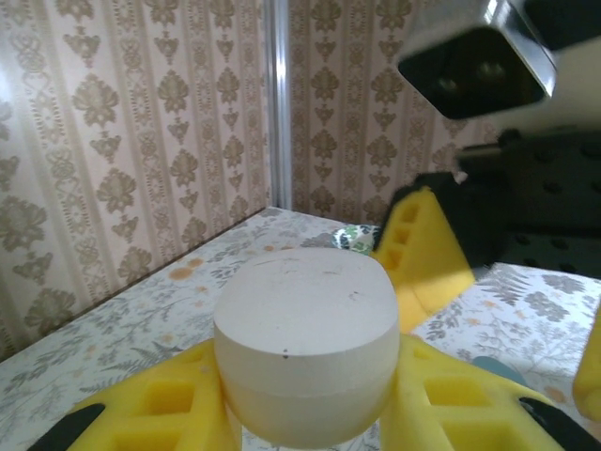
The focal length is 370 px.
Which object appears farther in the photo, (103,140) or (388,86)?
(388,86)

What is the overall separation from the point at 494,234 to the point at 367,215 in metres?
0.691

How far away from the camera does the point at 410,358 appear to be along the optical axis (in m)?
0.075

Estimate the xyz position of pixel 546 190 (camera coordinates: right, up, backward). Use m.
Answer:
(0.099, 0.015, -0.148)

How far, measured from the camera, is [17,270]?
0.472 meters

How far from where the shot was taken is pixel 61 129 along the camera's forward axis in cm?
48.5

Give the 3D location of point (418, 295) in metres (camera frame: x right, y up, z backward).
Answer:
(0.050, -0.030, -0.159)

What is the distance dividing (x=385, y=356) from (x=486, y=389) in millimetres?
18

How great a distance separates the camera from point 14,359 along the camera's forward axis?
1.529ft

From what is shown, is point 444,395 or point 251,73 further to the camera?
point 251,73

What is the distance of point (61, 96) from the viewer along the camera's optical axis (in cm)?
47.7

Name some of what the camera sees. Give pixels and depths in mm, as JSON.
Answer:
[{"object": "round white case", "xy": [305, 352], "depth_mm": 60}]

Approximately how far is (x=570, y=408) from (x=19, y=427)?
591 millimetres

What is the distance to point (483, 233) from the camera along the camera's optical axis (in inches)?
7.26

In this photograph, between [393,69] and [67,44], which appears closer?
[67,44]

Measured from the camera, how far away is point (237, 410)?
0.069 metres

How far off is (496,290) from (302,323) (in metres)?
0.622

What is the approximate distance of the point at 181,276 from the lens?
2.096 feet
